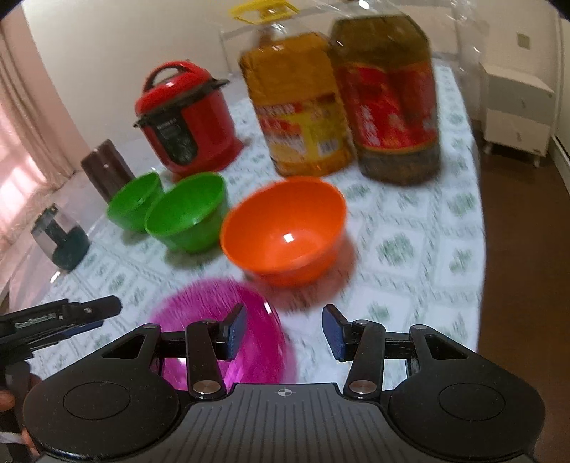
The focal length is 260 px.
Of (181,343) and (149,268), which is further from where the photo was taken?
(149,268)

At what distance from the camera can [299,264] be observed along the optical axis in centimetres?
25.6

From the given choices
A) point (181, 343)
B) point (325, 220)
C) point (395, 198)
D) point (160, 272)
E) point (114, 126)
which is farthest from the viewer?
point (114, 126)

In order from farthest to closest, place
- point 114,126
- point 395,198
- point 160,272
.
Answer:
point 114,126 → point 160,272 → point 395,198

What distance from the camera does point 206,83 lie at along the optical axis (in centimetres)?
49.6

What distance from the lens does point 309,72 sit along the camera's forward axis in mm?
347

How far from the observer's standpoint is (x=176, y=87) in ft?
1.494

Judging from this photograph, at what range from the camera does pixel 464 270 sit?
0.867 ft

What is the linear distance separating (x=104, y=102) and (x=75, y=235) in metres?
1.000

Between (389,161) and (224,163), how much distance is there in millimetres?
387

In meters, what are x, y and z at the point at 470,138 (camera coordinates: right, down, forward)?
(0.379, -0.222, 0.411)

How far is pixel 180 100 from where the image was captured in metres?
0.465

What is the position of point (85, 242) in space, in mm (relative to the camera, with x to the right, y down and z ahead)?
(-525, -13, 561)

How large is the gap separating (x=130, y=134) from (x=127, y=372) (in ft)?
5.209

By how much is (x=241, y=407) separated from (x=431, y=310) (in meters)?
0.266

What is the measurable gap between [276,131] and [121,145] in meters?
1.241

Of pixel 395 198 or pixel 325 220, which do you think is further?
pixel 395 198

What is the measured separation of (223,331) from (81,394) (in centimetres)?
6.1

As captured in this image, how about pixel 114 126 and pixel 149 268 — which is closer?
pixel 149 268

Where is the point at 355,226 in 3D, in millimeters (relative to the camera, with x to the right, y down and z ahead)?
(99, -29, 362)

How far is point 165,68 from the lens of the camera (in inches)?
18.48

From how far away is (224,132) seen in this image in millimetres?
572

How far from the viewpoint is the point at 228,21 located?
1.410 meters
